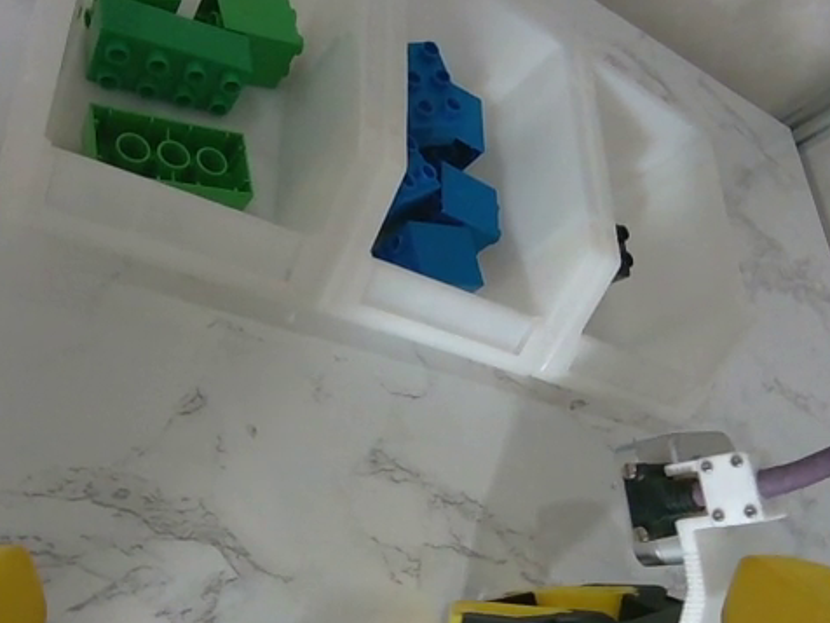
Query: If the green brick near (152, 53) were slid sideways to the nearer side edge of the photo, which edge would it reach, left or right?
Result: left
Query: In a top-to-bottom list of what's in the photo, would the green brick near (152, 53) be placed after the green lego near (197, 159)?
Result: no
